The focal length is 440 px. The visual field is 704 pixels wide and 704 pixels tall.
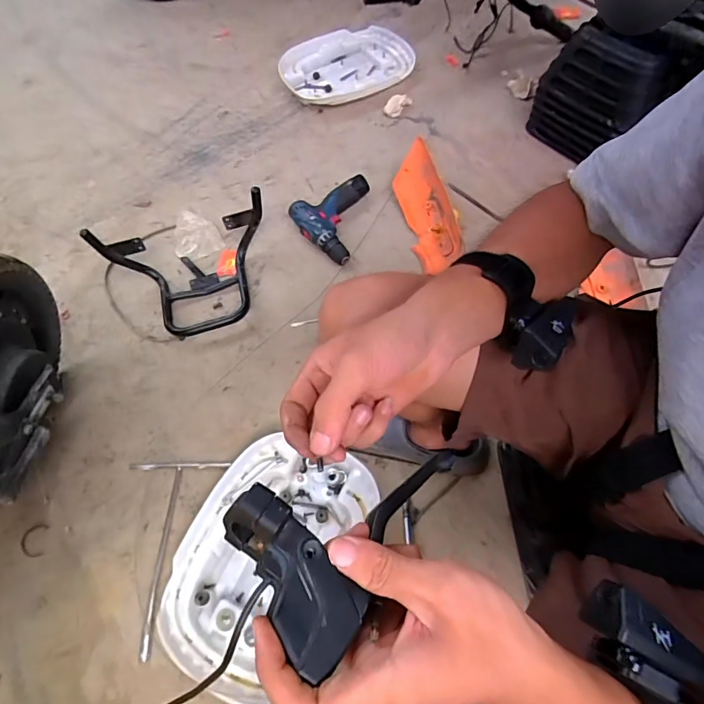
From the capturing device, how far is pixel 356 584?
0.22 metres

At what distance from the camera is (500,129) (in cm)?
110.8

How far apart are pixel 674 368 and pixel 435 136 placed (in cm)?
98.3

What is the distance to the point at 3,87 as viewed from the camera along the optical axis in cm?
131.5

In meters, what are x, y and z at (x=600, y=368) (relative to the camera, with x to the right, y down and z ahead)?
(0.215, 0.014, 0.384)

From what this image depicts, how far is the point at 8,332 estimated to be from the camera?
2.142 ft

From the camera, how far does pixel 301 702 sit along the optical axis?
18.5 centimetres

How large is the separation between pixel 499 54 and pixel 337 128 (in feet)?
1.79

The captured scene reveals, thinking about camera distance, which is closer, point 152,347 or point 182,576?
point 182,576

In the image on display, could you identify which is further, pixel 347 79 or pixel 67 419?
pixel 347 79

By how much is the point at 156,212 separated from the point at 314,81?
58.3cm

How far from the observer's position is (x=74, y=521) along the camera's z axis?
732 millimetres

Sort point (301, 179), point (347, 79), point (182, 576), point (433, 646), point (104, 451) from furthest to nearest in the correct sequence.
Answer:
point (347, 79) → point (301, 179) → point (104, 451) → point (182, 576) → point (433, 646)

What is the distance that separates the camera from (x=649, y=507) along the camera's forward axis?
14.49 inches

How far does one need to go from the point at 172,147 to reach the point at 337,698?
1.26m

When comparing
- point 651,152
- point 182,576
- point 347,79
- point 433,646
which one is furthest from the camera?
point 347,79

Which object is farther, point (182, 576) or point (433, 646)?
point (182, 576)

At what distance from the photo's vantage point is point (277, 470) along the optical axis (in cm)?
72.7

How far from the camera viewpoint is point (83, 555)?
0.70 meters

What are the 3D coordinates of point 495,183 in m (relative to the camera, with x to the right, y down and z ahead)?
(0.334, -0.391, 1.031)

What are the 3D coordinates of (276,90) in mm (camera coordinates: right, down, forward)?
(-209, -724, 1226)

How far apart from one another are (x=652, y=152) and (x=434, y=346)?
0.659ft

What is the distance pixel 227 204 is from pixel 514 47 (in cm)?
94.6
